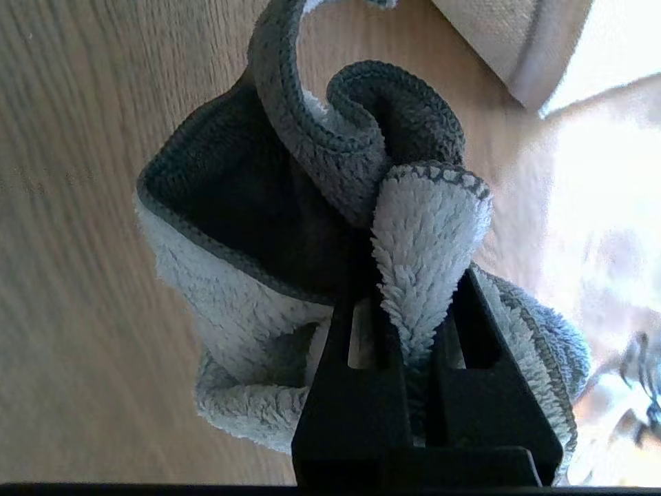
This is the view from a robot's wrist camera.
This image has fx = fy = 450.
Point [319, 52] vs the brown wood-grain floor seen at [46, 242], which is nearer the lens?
the brown wood-grain floor seen at [46, 242]
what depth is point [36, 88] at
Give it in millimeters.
187 mm
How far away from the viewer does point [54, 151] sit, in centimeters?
19.7 cm
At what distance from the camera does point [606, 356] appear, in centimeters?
80.7 cm
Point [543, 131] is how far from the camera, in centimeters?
42.2 cm
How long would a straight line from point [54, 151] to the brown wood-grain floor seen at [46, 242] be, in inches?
1.6 in
